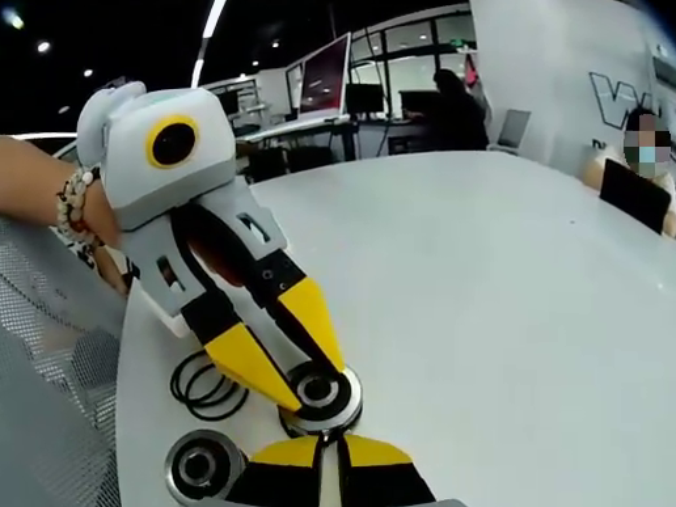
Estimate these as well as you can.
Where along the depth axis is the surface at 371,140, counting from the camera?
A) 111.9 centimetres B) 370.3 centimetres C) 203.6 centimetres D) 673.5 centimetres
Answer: C)
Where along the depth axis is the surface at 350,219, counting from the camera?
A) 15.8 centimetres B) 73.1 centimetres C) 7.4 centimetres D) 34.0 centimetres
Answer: D)
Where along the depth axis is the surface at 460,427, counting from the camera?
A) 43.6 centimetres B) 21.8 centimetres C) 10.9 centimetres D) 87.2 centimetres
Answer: C)
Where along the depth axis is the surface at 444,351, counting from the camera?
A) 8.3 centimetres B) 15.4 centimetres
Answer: B)
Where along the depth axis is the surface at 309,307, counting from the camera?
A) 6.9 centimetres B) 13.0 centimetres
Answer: B)
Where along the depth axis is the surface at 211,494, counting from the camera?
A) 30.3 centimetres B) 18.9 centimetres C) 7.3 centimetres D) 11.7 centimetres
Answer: C)
